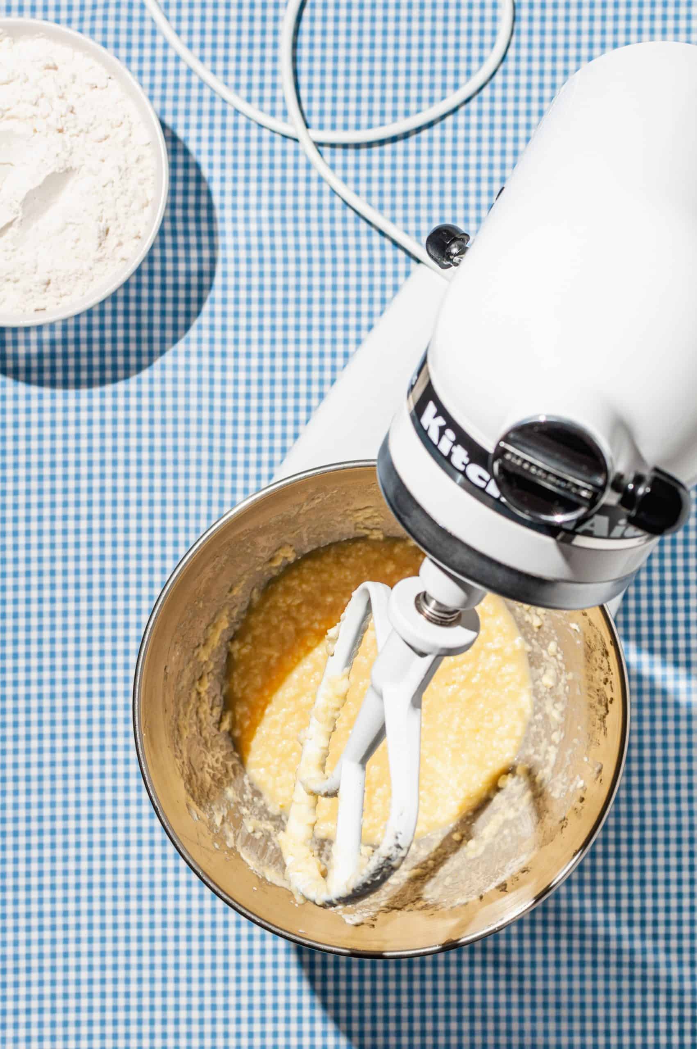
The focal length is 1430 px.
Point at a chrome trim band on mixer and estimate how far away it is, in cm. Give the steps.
Location: (481, 561)
Endpoints: (378, 482), (602, 603)
Span in pixels = √((602 − 378)² + (603 − 482)²) = 255 px
Actual span ≈ 9.0 cm
Depth = focal length × actual span / span in pixels = 1430 × 9.0 / 255 = 50.5 cm
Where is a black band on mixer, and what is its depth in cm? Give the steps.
Location: (482, 478)
Endpoints: (408, 407), (639, 543)
Span in pixels = √((639 − 408)² + (543 − 407)²) = 268 px
Actual span ≈ 9.1 cm
Depth = focal length × actual span / span in pixels = 1430 × 9.1 / 268 = 48.6 cm
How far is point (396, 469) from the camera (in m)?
0.511
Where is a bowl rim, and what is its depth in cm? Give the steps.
Location: (271, 925)
Endpoints: (153, 615), (557, 888)
Span in pixels = √((557 − 153)² + (888 − 615)²) = 488 px
Actual span ≈ 22.3 cm
Depth = focal length × actual span / span in pixels = 1430 × 22.3 / 488 = 65.3 cm
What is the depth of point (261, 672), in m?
0.774
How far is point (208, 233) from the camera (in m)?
0.793
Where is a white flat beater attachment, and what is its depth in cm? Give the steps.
Location: (381, 714)
Endpoints: (318, 903), (428, 560)
Span in pixels = √((428 − 318)² + (903 − 560)²) = 360 px
Actual span ≈ 14.6 cm
Depth = focal length × actual span / span in pixels = 1430 × 14.6 / 360 = 58.0 cm
